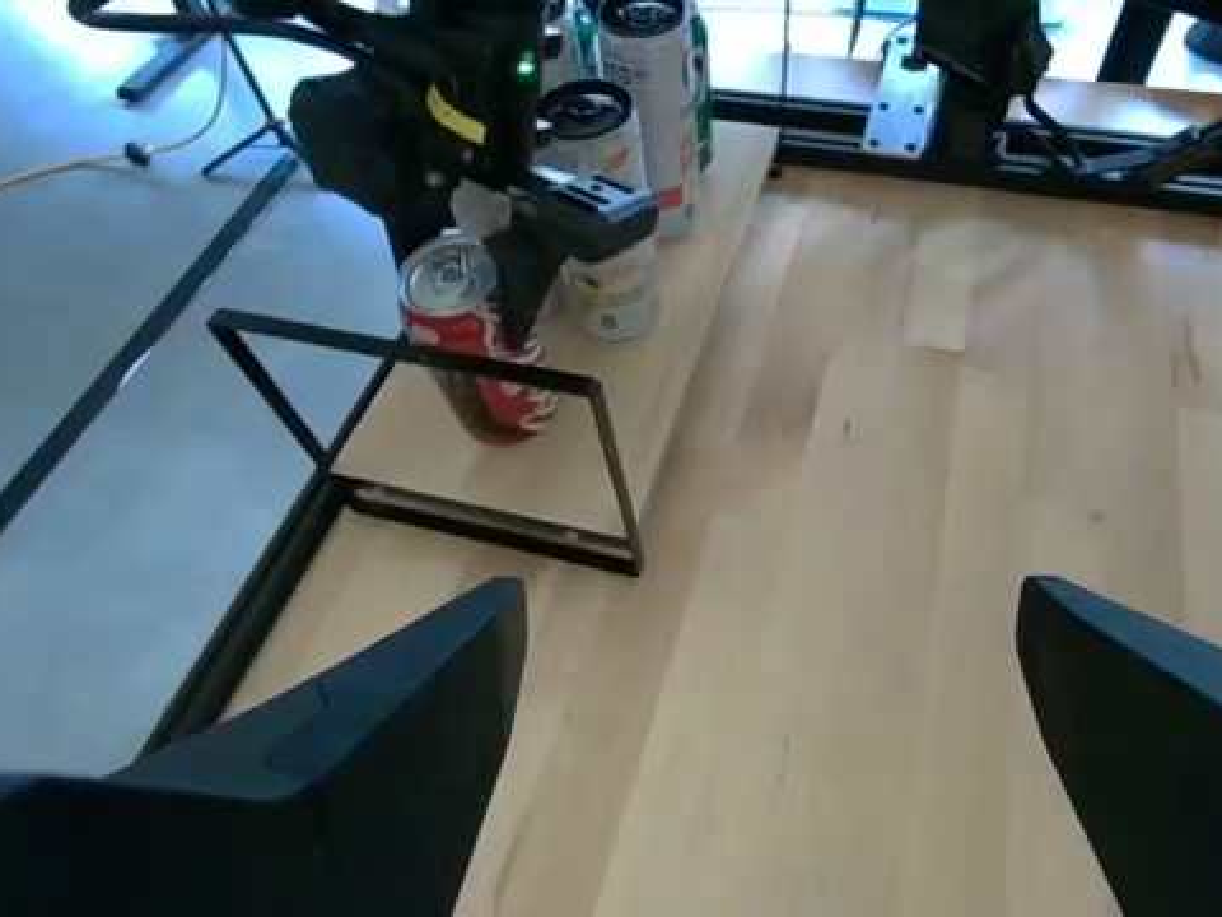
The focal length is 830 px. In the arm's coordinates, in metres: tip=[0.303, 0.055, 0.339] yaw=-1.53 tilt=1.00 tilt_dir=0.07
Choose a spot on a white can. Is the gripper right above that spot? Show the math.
White can: at (614, 296)
Spot straight below the gripper: below the image
Gap right in the image ≈ -0.069 m
Gap up in the image ≈ 0.346 m
Image right, in the arm's axes = (cos(yaw), sin(yaw)) = (cos(-1.53), sin(-1.53)) = (0.041, -0.999)
Image up, in the arm's axes = (-sin(yaw), cos(yaw)) = (0.999, 0.041)
Move = gap right * image right + gap up * image up = -0.069 * (0.041, -0.999) + 0.346 * (0.999, 0.041) = (0.343, 0.083) m
New position = tip + move = (0.303, 0.055) + (0.343, 0.083) = (0.646, 0.138) m
Length of the move = sqrt(0.343^2 + 0.083^2) = 0.353 m
Lined up (within 0.02 m)? 0.353 >= 0.02, so no
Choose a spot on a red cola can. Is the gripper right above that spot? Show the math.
Red cola can: at (451, 271)
Spot straight below the gripper: below the image
Gap right in the image ≈ -0.140 m
Gap up in the image ≈ 0.282 m
Image right, in the arm's axes = (cos(yaw), sin(yaw)) = (cos(-1.53), sin(-1.53)) = (0.041, -0.999)
Image up, in the arm's axes = (-sin(yaw), cos(yaw)) = (0.999, 0.041)
Move = gap right * image right + gap up * image up = -0.140 * (0.041, -0.999) + 0.282 * (0.999, 0.041) = (0.276, 0.151) m
New position = tip + move = (0.303, 0.055) + (0.276, 0.151) = (0.579, 0.206) m
Length of the move = sqrt(0.276^2 + 0.151^2) = 0.315 m
Lined up (within 0.02 m)? 0.315 >= 0.02, so no
